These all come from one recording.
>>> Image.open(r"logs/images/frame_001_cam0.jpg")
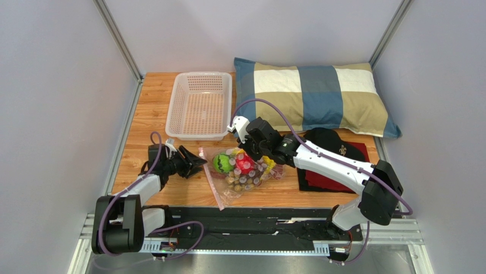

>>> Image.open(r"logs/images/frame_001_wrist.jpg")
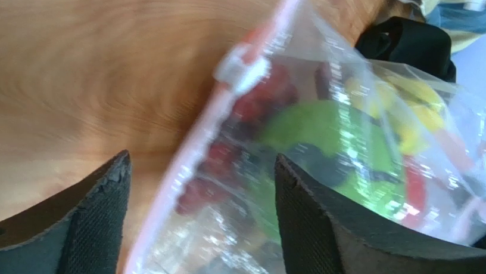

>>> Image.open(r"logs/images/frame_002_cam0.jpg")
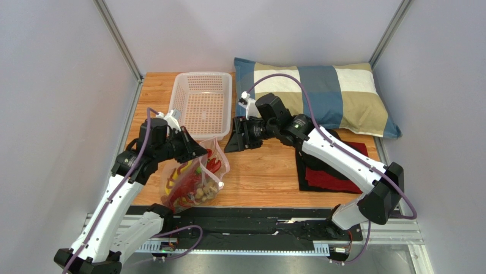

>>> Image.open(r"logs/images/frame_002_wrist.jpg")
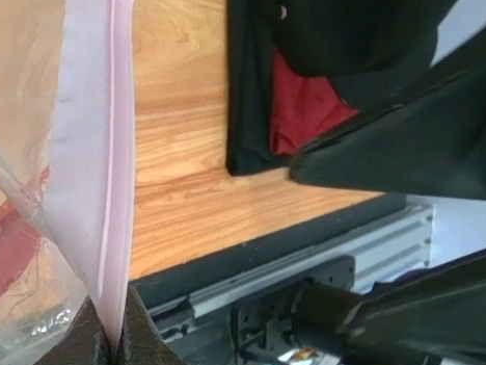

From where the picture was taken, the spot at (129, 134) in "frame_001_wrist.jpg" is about 177 millimeters away.
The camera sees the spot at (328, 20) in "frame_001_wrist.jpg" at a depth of 356 millimeters.
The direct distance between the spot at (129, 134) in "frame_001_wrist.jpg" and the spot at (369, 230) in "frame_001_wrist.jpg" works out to 124 millimeters.
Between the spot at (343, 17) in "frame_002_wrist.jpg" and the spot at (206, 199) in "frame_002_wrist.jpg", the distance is 173 millimeters.
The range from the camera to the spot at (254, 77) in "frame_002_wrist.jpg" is 549 millimeters.
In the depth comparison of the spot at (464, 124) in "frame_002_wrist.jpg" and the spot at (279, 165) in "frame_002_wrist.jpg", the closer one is the spot at (464, 124) in "frame_002_wrist.jpg".
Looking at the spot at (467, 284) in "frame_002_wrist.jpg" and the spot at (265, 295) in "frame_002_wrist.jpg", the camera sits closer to the spot at (467, 284) in "frame_002_wrist.jpg".
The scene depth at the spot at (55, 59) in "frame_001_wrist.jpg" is 124 millimeters.
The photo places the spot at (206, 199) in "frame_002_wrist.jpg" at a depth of 544 millimeters.
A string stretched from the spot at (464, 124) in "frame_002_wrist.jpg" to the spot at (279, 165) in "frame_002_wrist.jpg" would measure 379 millimeters.
